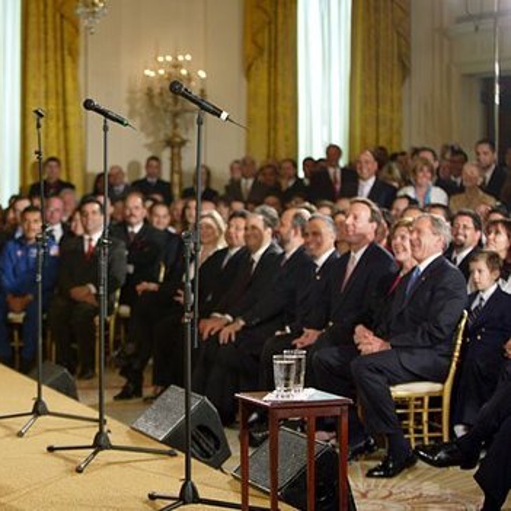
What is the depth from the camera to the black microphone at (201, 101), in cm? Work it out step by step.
Opposite edges: (170, 83), (227, 121)
Real size parallel to the image plane ≈ 24.4 cm
Size in the image = sqrt((227 - 170)^2 + (121 - 83)^2) = 69 px
Focal length ≈ 1200 px
Depth = focal length * real size / size in the image = 1200 * 24.4 / 69 = 424.3 cm
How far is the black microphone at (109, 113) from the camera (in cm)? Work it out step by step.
Opposite edges: (82, 102), (134, 128)
Real size parallel to the image plane ≈ 24.1 cm
Size in the image = sqrt((134 - 82)^2 + (128 - 102)^2) = 58 px
Depth = focal length * real size / size in the image = 1200 * 24.1 / 58 = 498.6 cm
